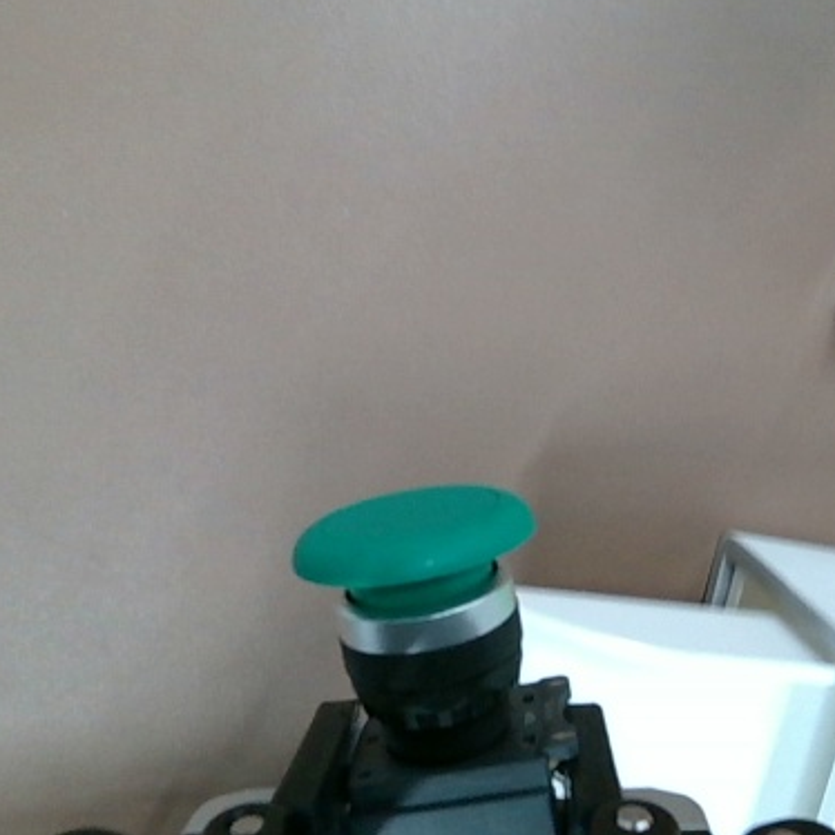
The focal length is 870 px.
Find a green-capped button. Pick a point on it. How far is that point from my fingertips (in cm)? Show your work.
Where the fingertips would meet: pixel (459, 746), depth ~ 16.4 cm
Green-capped button: pixel (414, 552), depth ~ 13.2 cm
Forward = object depth - fingertip depth = 13.2 - 16.4 = -3.2 cm
Right of the fingertips ~ -0.5 cm
Down from the fingertips ~ -4.1 cm
Straight-line distance = sqrt(forward**2 + right**2 + down**2) = sqrt((-3.2)**2 + (-0.5)**2 + (-4.1)**2) = 5.2 cm
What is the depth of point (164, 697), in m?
0.468
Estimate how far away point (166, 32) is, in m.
0.387
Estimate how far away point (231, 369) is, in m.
0.429
